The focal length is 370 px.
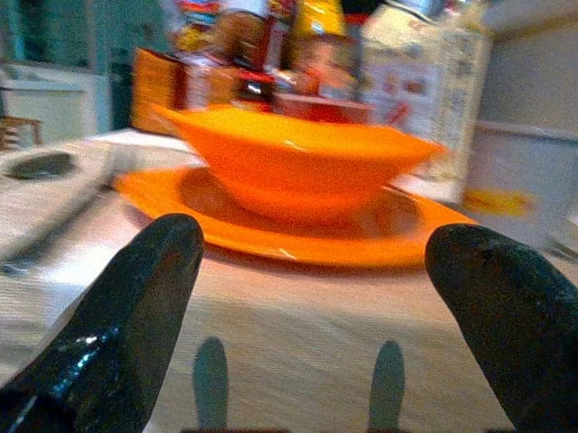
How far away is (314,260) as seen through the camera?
0.567 feet

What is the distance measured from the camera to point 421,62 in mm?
444

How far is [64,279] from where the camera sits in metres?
0.156

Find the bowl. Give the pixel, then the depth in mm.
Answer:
(298, 153), 169 mm

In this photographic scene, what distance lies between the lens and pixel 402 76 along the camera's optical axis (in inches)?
18.53

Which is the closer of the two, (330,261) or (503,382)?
(503,382)

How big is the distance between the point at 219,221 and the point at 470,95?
38.8cm

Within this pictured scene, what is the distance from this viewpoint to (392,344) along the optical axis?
6.03 inches

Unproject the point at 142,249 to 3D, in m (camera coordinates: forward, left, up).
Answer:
(0.073, 0.030, -0.007)

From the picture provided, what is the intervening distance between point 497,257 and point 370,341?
0.090m

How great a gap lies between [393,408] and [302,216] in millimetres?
110

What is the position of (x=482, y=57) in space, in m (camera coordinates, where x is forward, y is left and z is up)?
(0.438, -0.231, 0.190)

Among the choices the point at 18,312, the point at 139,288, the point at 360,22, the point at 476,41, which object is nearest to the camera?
the point at 139,288

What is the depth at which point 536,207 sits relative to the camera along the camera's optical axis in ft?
0.778

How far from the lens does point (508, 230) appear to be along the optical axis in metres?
0.250

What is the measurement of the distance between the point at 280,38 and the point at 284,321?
48.3 centimetres

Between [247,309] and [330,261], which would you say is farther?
[330,261]

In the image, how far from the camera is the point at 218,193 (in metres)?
0.264
